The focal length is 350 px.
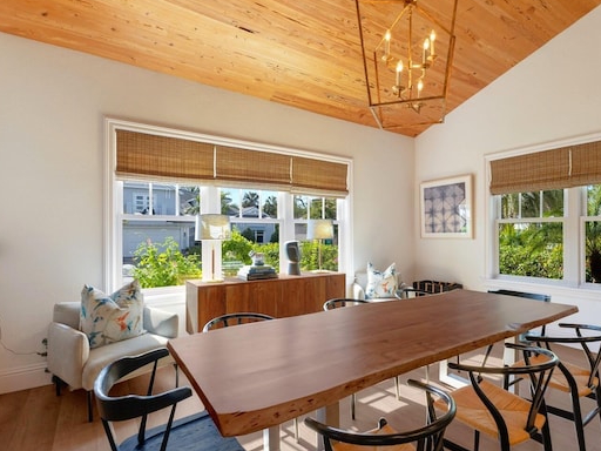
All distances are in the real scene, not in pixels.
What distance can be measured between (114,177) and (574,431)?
4113 mm

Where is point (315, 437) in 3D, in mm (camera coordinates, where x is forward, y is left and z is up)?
(2243, -99, -1367)

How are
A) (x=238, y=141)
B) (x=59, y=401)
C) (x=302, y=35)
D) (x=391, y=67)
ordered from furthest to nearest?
1. (x=238, y=141)
2. (x=302, y=35)
3. (x=59, y=401)
4. (x=391, y=67)

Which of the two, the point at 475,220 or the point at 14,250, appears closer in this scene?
the point at 14,250

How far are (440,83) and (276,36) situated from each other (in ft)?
7.14

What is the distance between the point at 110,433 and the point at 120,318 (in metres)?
1.95

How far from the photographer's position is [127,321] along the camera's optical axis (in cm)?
301

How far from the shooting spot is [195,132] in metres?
3.74

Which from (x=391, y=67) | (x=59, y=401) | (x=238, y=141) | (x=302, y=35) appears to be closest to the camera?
(x=391, y=67)

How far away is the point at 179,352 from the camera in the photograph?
1556mm

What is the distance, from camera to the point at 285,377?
48.6 inches

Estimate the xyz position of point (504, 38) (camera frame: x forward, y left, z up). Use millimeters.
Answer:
(3725, -2225, 2039)

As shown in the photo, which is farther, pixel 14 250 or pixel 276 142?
pixel 276 142

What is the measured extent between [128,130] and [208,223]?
3.69 ft

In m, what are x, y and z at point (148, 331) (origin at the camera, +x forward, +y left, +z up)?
(3.22, 1.34, -0.95)

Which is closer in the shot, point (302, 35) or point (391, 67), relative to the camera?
point (391, 67)

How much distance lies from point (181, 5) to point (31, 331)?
292 cm

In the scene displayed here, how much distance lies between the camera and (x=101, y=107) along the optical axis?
11.0ft

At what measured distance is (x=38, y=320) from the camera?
10.2ft

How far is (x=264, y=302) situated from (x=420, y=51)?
126 inches

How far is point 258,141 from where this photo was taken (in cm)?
412

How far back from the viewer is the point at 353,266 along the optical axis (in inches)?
189

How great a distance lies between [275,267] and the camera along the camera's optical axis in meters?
4.33
